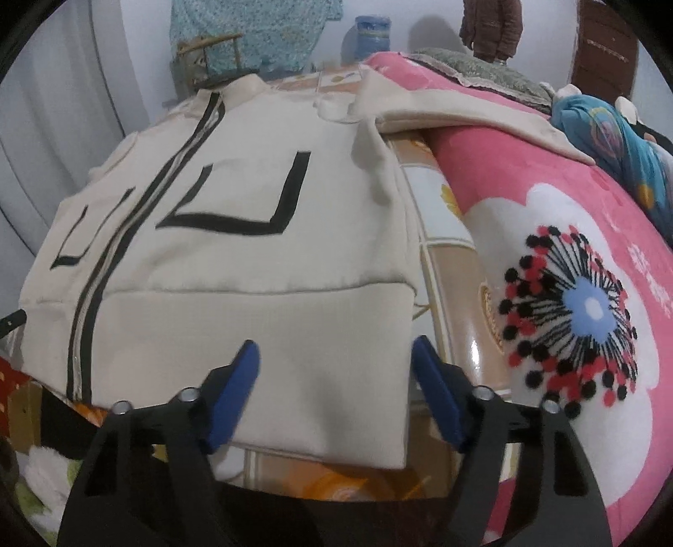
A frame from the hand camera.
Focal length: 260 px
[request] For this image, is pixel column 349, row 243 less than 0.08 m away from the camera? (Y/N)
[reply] N
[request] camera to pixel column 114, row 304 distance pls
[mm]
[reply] 148 mm
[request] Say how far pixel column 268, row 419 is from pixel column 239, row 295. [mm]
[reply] 77 mm
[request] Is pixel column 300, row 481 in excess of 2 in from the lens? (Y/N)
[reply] Y
